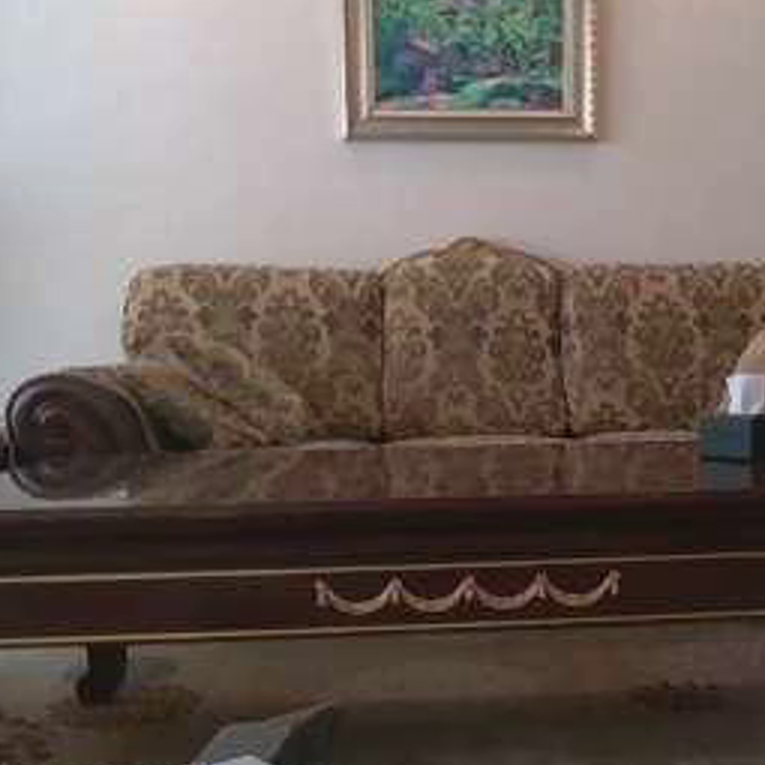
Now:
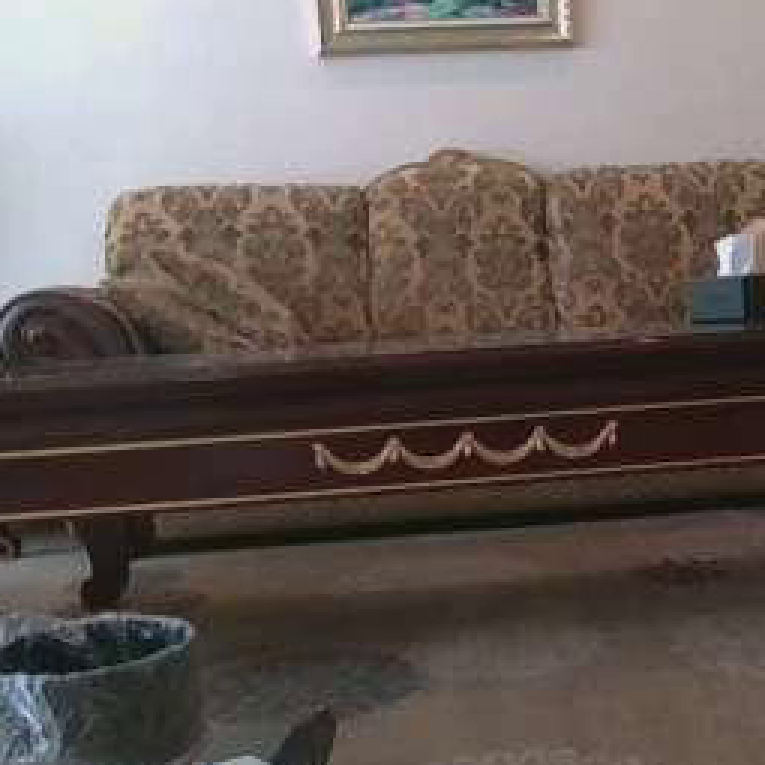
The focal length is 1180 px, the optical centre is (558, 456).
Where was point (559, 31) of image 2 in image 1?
[583, 127]
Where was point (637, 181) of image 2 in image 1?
[653, 281]
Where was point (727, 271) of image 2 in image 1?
[737, 409]
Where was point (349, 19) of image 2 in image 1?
[376, 106]
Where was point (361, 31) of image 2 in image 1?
[387, 118]
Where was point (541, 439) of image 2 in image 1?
[543, 586]
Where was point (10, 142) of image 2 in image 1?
[35, 211]
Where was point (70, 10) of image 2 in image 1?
[102, 85]
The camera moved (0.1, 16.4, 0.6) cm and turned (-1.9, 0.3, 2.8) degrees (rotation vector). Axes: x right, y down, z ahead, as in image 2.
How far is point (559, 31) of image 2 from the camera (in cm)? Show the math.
Same point in image 1: (583, 127)
Lens distortion: small
With the camera's turn undone = (583, 127) rotated by (1.9, -0.3, -2.8) degrees = (560, 84)
Disparity in y = 84 - 31 = 53 px
Pixels from centre = 84 - 456 = -372 px
Depth = (focal length * move down - pixels from centre * move ahead) / disparity = (1180 * 16.4 - (-372) * 0.6) / 53 = (19352 - (-223.2)) / 53 = 19575.2 / 53 = 369.3 cm
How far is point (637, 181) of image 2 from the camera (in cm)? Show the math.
Same point in image 1: (653, 281)
Lens distortion: small
With the camera's turn undone = (653, 281) rotated by (1.9, -0.3, -2.8) degrees = (638, 237)
Disparity in y = 237 - 181 = 56 px
Pixels from centre = 237 - 456 = -219 px
Depth = (focal length * move down - pixels from centre * move ahead) / disparity = (1180 * 16.4 - (-219) * 0.6) / 56 = (19352 - (-131.4)) / 56 = 19483.4 / 56 = 347.9 cm
